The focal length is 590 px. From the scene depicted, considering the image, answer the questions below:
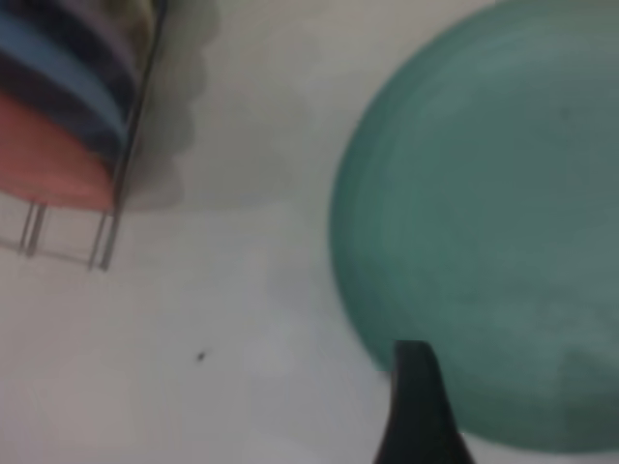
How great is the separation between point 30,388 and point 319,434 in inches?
8.85

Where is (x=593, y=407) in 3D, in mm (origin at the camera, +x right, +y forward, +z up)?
(112, 230, -66)

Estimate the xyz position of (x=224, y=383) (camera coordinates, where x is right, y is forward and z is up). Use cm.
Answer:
(-4.4, 32.4, -8.0)

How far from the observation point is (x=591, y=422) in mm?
228

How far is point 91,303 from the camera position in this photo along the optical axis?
1.291ft

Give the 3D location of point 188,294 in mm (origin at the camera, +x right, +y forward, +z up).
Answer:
(-70, 353, -34)

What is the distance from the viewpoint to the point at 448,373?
261mm

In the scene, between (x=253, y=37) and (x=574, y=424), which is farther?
(x=253, y=37)

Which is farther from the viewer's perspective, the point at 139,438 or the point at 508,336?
the point at 139,438

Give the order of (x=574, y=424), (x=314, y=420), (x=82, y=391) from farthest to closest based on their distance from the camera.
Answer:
(x=82, y=391) > (x=314, y=420) > (x=574, y=424)

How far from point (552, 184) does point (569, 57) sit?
0.199 ft

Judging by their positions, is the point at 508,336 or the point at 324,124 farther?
the point at 324,124

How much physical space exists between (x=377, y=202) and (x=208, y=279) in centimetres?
11.4

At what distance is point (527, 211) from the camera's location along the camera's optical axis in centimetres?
26.2

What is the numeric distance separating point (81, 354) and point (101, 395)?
34 mm

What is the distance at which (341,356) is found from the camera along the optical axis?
292 millimetres

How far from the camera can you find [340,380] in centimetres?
28.9

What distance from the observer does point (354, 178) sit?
0.31 m

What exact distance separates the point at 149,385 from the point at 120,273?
79 mm

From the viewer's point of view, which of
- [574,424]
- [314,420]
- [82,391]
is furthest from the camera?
[82,391]

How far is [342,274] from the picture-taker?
0.984ft

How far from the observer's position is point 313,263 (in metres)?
0.31

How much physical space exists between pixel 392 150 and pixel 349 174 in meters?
0.03
